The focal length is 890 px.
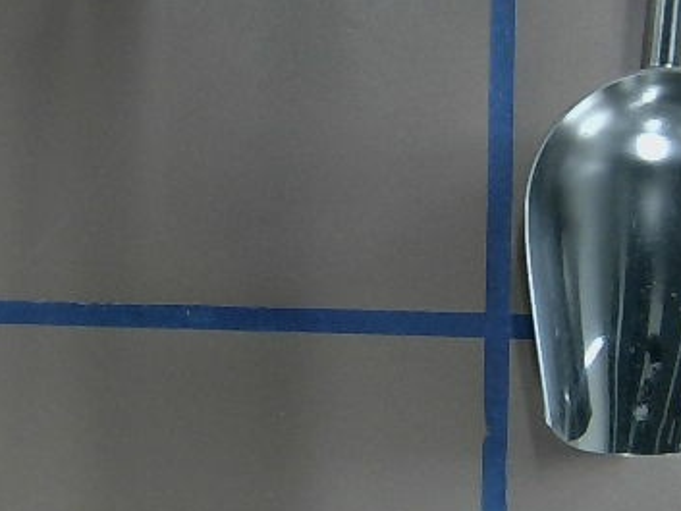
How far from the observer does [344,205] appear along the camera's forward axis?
0.370 metres

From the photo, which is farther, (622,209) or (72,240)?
(72,240)

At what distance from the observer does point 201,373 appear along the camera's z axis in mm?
367

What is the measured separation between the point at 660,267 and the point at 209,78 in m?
0.195

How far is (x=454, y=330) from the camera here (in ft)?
1.201

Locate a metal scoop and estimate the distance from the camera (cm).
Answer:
(658, 261), 33.3 cm

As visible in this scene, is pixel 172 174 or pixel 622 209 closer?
pixel 622 209

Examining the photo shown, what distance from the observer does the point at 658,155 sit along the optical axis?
32.6 centimetres

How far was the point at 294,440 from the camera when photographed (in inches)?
14.36

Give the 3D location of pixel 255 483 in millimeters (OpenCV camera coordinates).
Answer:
(-35, 93, 364)

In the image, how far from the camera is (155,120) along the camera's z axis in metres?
0.374

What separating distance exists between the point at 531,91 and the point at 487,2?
0.137 ft

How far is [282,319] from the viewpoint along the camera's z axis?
368 millimetres

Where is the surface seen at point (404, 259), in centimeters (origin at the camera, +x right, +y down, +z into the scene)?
(2.6, 0.2, 36.8)

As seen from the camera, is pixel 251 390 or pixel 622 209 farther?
pixel 251 390

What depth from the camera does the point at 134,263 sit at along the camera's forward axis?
1.216 ft

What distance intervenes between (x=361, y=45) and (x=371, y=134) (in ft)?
0.124

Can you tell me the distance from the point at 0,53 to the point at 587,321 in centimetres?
26.6
